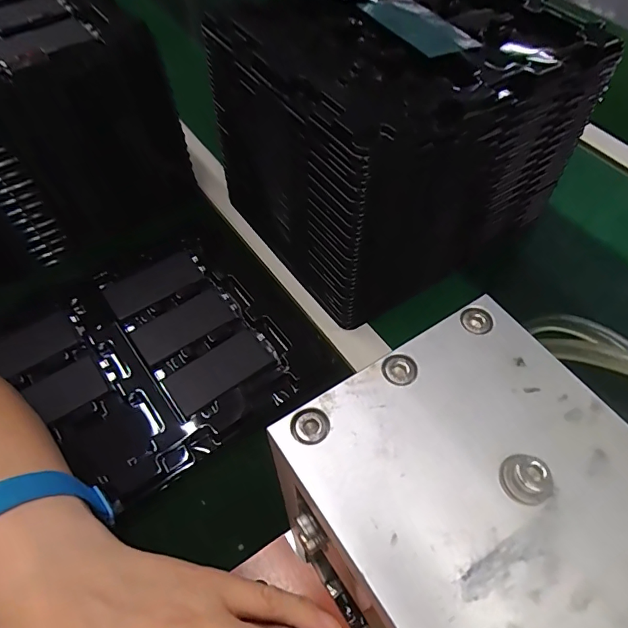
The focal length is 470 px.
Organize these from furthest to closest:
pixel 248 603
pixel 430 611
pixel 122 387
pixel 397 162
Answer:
pixel 122 387 > pixel 397 162 > pixel 248 603 > pixel 430 611

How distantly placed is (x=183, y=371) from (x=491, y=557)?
32.7cm

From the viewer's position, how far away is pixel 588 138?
50.1 centimetres

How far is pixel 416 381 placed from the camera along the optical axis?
0.415 ft

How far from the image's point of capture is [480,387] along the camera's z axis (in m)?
0.126

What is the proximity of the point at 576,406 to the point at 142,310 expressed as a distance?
38.7cm

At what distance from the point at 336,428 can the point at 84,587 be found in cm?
15.1

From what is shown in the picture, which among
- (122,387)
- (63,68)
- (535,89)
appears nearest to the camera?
(535,89)

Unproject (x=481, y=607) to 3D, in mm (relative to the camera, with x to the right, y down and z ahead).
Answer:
(36, 62, 95)

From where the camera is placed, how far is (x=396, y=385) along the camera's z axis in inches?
4.97

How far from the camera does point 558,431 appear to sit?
118 millimetres

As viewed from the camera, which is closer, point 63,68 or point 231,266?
point 63,68

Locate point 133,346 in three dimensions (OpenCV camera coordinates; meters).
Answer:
(-0.152, 0.028, 0.403)

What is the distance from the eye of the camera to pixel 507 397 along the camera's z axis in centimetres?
12.4

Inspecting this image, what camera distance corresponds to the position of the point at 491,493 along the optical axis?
109 mm

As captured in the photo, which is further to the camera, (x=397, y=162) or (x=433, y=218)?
(x=433, y=218)

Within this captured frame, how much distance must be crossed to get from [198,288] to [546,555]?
15.18 inches

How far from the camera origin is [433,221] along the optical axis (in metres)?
0.392

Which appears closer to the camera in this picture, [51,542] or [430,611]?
[430,611]

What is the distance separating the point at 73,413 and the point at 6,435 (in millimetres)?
68

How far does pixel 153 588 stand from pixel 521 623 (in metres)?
0.160

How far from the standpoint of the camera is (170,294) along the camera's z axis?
437 mm

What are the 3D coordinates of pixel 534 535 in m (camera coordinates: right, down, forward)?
(0.051, 0.051, 0.103)
